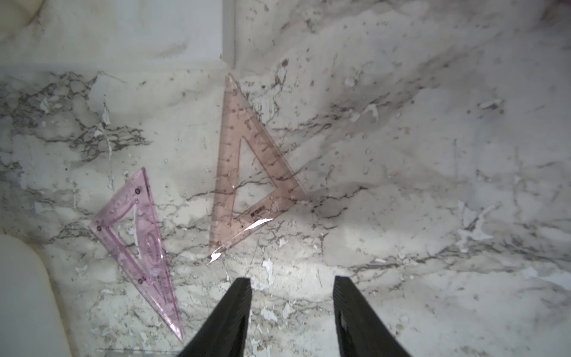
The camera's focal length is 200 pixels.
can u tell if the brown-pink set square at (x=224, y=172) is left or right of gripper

left

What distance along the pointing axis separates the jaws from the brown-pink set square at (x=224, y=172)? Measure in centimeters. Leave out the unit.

5.9

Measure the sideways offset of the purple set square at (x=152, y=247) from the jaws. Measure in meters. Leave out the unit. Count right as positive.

-0.104

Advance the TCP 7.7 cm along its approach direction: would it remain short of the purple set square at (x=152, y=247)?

no

